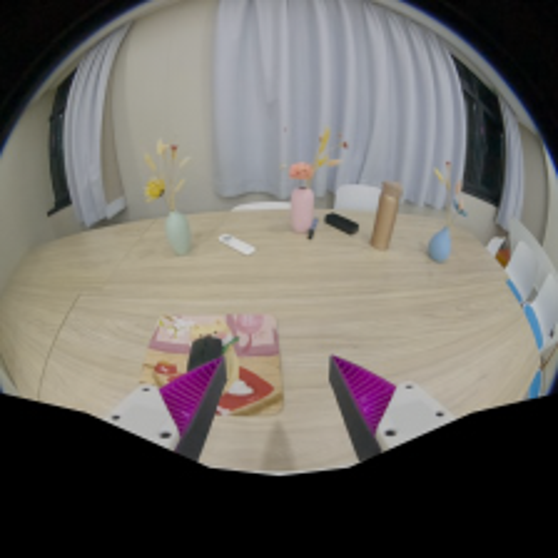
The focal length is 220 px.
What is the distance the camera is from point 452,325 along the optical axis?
39.6 centimetres

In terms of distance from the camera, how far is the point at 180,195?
46.43 inches

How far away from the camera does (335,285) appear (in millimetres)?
510

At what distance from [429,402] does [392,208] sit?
1.953 ft

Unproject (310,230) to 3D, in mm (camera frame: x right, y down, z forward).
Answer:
(100, -155, 694)

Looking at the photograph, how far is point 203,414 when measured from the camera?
0.302 ft

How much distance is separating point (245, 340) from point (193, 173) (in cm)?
111.2

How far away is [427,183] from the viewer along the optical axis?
108.5 centimetres

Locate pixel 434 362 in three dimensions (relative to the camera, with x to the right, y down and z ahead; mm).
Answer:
(313, 170, 329)

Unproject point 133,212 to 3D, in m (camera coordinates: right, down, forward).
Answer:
(-1.003, -0.447, 1.200)

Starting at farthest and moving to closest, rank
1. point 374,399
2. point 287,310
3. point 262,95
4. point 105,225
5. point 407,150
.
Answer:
point 105,225, point 407,150, point 262,95, point 287,310, point 374,399

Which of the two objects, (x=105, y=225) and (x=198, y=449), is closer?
(x=198, y=449)

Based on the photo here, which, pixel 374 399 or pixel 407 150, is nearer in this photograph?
pixel 374 399

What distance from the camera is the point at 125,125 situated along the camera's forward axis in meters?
0.79

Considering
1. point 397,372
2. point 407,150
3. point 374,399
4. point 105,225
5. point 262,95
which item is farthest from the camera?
point 105,225

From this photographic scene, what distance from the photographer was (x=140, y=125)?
0.83 metres

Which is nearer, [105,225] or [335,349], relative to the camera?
[335,349]

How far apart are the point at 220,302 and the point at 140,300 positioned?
0.693 ft

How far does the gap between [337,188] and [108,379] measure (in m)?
1.31

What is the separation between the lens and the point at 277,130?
89.3cm

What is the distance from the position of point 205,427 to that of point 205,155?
128.2 cm

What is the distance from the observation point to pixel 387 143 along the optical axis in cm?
99.0

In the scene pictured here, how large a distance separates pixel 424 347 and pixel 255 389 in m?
0.34
